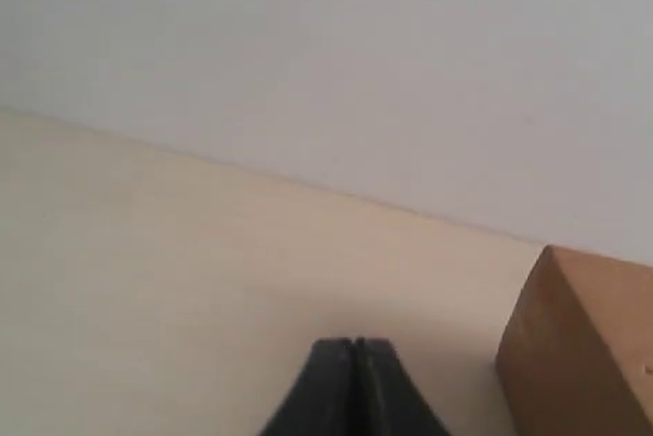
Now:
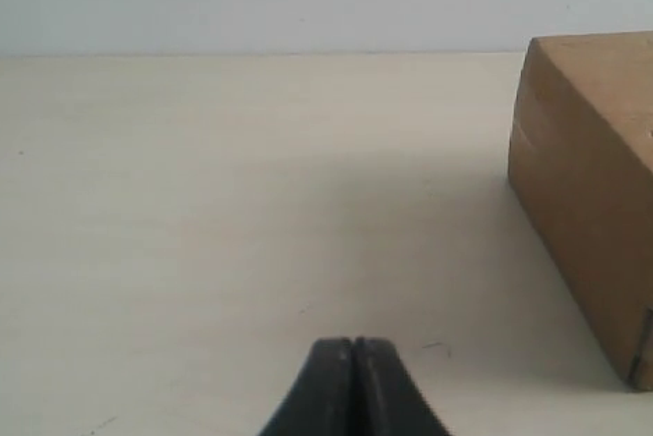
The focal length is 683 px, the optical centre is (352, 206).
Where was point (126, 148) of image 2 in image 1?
[144, 236]
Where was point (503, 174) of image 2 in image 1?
[491, 359]
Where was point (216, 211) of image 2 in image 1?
[215, 321]
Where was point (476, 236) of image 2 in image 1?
[456, 415]
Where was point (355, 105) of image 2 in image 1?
[366, 253]
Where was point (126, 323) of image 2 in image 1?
[103, 413]
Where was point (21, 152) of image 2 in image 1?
[46, 214]
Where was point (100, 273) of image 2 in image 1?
[91, 355]
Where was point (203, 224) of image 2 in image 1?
[200, 332]
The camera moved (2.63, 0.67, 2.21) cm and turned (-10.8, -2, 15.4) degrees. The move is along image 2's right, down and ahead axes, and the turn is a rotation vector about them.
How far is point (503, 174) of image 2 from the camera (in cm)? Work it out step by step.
Match in image 1: (491, 359)
Lens distortion: small
Without the rotation = (491, 359) rotated by (10.8, 2, -15.4) degrees = (531, 185)
Shift in x = 531 − 503 = 28 px
Pixels from centre = 531 − 352 = 179 px
Depth = (focal length × move right − pixels from centre × move ahead) ÷ shift = (683 × 2.63 − 179 × 2.21) ÷ 28 = (1796.29 − 395.59) ÷ 28 = 1400.7 ÷ 28 = 50.0 cm
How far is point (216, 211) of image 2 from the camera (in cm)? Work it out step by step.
Match in image 1: (215, 321)
Lens distortion: small
Without the rotation = (215, 321) rotated by (10.8, 2, -15.4) degrees = (259, 221)
Shift in x = 259 − 216 = 43 px
Pixels from centre = 259 − 352 = -93 px
Depth = (focal length × move right − pixels from centre × move ahead) ÷ shift = (683 × 2.63 − (-93) × 2.21) ÷ 43 = (1796.29 − (-205.53)) ÷ 43 = 2001.82 ÷ 43 = 46.6 cm
